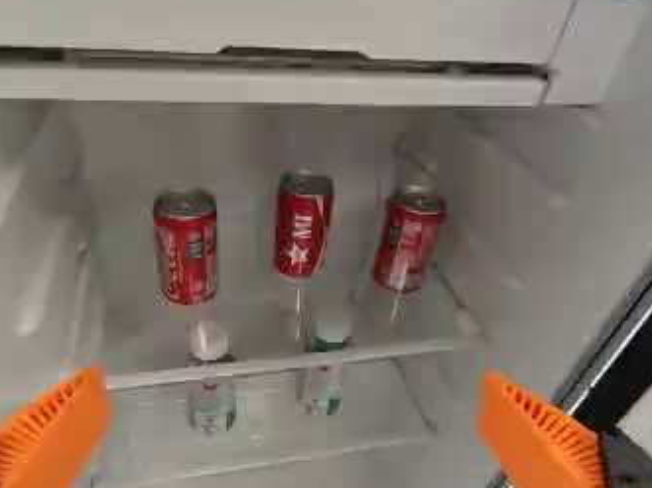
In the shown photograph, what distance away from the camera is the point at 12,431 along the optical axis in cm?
12.6

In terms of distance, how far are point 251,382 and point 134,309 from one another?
0.197 m

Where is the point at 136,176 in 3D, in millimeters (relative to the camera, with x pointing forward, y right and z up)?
(549, -224, 79)

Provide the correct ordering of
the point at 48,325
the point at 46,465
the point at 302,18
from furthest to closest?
the point at 48,325 → the point at 302,18 → the point at 46,465

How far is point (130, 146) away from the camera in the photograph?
52.9cm

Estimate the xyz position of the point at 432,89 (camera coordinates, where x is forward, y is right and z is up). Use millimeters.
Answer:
(303, 65, 95)

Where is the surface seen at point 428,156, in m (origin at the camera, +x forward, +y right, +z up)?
(0.558, 0.116, 0.099)

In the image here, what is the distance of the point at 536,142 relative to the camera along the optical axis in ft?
1.303

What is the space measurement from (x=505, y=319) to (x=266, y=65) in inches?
12.36

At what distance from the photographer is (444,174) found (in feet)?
1.740

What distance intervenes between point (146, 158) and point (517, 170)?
15.45 inches

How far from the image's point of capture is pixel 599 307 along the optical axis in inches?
13.67

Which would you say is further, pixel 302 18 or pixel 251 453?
pixel 251 453

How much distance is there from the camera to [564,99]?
0.334m

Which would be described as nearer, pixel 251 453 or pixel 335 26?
pixel 335 26

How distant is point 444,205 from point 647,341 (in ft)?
0.676

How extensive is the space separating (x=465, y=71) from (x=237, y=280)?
17.77 inches

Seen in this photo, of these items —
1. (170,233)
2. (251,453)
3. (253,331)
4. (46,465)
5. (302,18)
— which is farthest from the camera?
(253,331)

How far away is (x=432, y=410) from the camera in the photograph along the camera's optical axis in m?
0.572

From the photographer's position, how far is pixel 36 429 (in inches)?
5.10

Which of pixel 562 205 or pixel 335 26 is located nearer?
pixel 335 26

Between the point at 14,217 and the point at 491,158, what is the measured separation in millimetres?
394

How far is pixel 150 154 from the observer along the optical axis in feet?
1.771
